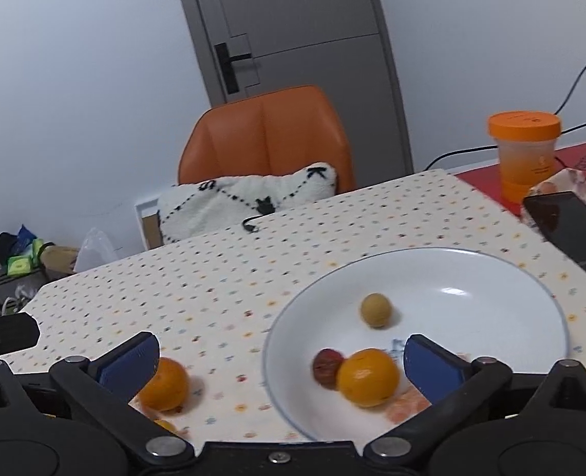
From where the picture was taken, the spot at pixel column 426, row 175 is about 589 millimetres away.
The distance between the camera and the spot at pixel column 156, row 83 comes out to 1578 millimetres.
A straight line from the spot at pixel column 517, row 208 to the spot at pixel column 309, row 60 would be 1448 millimetres long.
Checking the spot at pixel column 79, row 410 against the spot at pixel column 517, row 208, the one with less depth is the spot at pixel column 79, row 410.
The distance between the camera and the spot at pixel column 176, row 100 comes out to 1622 millimetres.
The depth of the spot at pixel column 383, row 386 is 216 millimetres.
